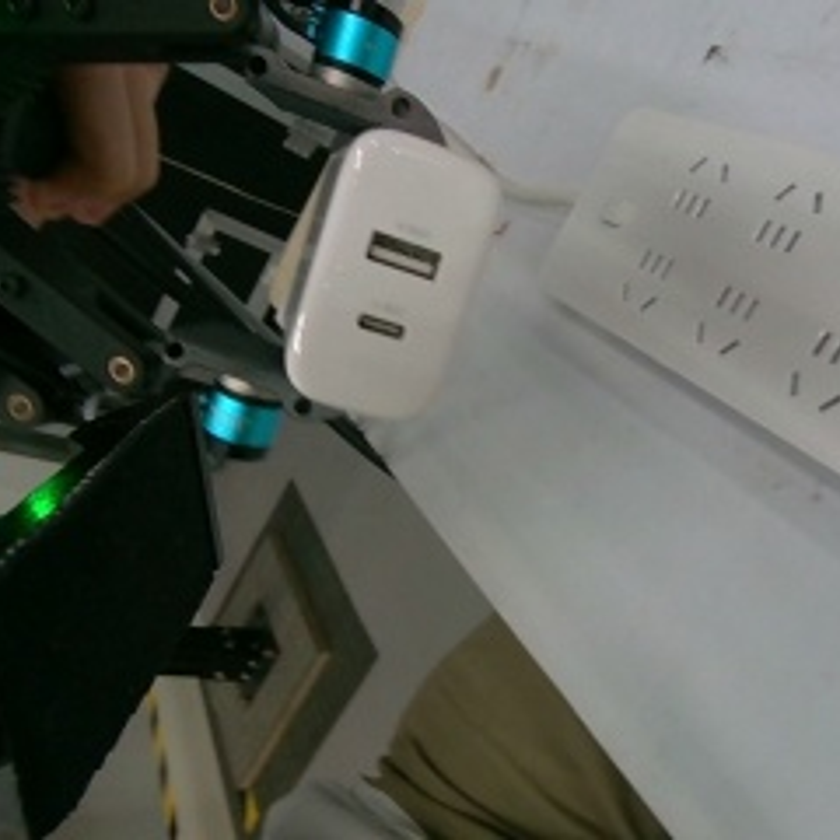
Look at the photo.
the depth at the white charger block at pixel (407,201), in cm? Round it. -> about 13 cm
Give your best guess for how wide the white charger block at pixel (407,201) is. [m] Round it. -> about 0.03 m
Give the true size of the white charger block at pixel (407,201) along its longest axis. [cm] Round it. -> about 5 cm
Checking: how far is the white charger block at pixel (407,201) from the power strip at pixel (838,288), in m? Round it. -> about 0.16 m
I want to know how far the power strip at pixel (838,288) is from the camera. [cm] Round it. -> about 23 cm
